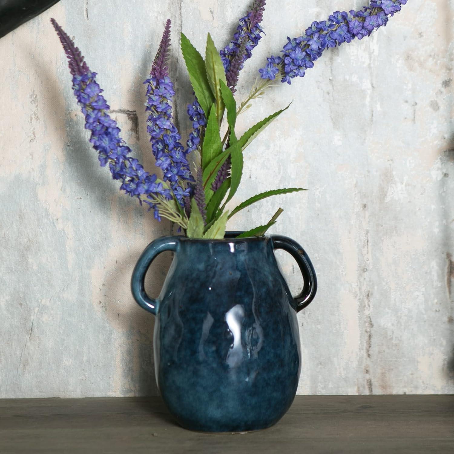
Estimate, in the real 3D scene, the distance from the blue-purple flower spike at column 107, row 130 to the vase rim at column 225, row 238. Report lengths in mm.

The 3D distance between the blue-purple flower spike at column 107, row 130 and the vase rim at column 225, row 238 comes to 166 millimeters.

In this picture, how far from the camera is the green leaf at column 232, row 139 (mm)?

The green leaf at column 232, row 139 lies at roughly 922 millimeters from the camera.

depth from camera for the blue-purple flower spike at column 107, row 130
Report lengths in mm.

The depth at the blue-purple flower spike at column 107, row 130 is 907 millimeters.

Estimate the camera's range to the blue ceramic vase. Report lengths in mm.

From the viewpoint of this photo, the blue ceramic vase is 875 millimeters away.

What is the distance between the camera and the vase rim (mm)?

The depth of the vase rim is 905 millimeters.

